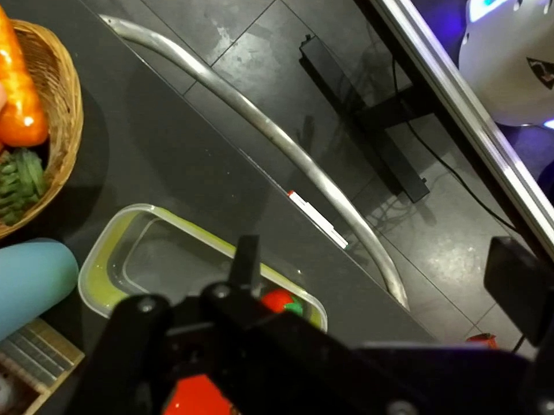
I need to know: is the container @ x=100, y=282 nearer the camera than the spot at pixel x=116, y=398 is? no
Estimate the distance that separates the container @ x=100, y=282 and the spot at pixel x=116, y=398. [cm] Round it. 38 cm
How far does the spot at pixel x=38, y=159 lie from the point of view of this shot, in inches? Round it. 16 in
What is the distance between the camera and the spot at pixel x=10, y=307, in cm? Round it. 34 cm
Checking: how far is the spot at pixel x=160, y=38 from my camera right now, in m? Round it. 0.52 m
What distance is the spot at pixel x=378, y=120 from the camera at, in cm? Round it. 103 cm
